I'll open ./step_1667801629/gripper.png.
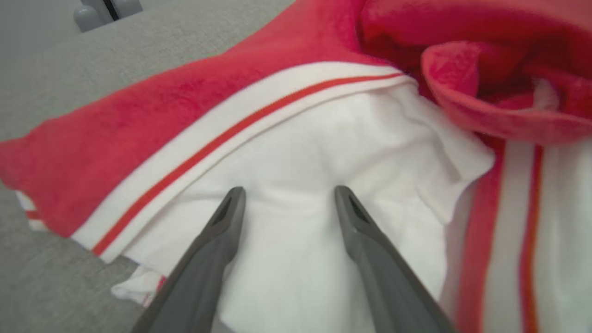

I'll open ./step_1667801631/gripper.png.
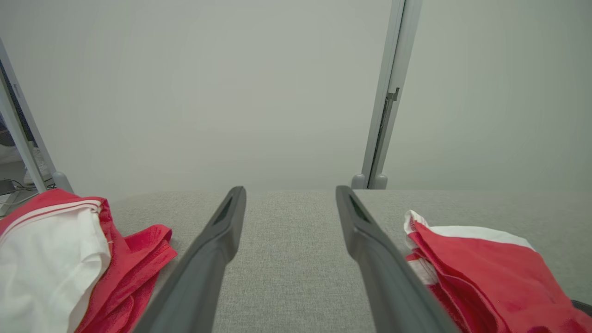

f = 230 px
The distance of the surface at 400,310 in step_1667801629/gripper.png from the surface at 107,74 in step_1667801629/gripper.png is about 0.181 m.
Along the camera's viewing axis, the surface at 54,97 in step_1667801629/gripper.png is 0.117 m out.
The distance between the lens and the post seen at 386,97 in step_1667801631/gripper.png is 0.635 m.
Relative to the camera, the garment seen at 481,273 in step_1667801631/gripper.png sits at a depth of 0.175 m.
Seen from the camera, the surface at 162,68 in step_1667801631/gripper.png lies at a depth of 0.563 m.
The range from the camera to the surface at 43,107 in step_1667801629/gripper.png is 0.114 m.
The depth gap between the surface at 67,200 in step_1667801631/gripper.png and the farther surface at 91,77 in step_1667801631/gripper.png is 0.367 m.
